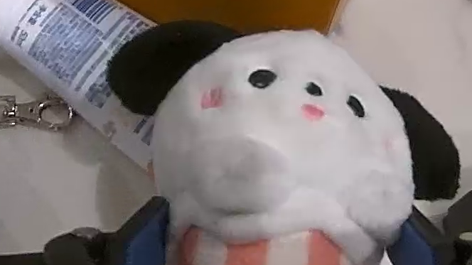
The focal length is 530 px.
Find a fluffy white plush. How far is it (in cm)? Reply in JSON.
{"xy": [253, 155], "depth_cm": 11.8}
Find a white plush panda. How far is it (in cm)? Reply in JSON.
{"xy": [288, 168], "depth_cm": 11.8}
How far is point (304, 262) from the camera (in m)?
0.113
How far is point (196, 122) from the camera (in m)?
0.129
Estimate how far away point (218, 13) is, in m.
0.194
